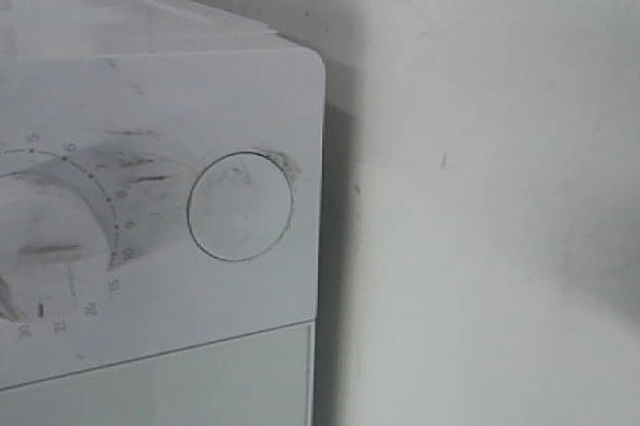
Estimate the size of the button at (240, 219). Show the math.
Physical size ≈ 3.4 cm
Opposite edges: (240, 152), (240, 260)
Size in the image = 260 - 152 = 108 px
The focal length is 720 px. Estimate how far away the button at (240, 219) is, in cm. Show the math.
Depth = focal length * physical size / size in the image = 720 * 3.4 / 108 = 22.7 cm
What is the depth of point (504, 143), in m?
0.183
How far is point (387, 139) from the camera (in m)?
0.229
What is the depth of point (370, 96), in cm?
23.3
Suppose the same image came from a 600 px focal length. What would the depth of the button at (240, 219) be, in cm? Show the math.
Depth = focal length * physical size / size in the image = 600 * 3.4 / 108 = 18.9 cm
